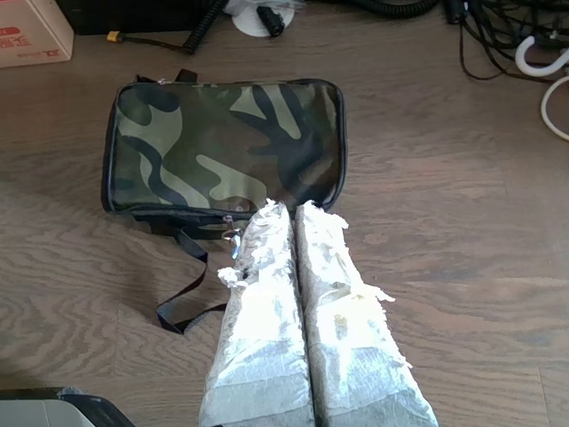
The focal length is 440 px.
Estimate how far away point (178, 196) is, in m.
0.561
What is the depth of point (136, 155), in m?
0.575
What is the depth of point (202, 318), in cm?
68.0
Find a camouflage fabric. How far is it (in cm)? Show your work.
Pixel: (226, 146)
Endpoints: (112, 148), (343, 145)
Span in pixels = sqrt((343 - 112)**2 + (148 - 145)**2) = 231 px
Actual span ~ 30.1 cm
Depth = focal length * actual span / span in pixels = 440 * 30.1 / 231 = 57.3 cm
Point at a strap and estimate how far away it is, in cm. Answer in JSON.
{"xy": [187, 243], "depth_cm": 60.0}
